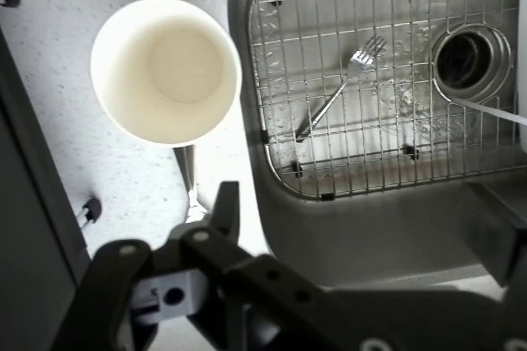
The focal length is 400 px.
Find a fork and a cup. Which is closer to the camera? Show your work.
Fork: at (363, 58), depth ~ 57.2 cm
Cup: at (164, 60), depth ~ 35.3 cm
Depths: 35.3 < 57.2
Answer: cup
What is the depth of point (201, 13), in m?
0.245
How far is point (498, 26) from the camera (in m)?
0.605
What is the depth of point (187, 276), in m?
0.111
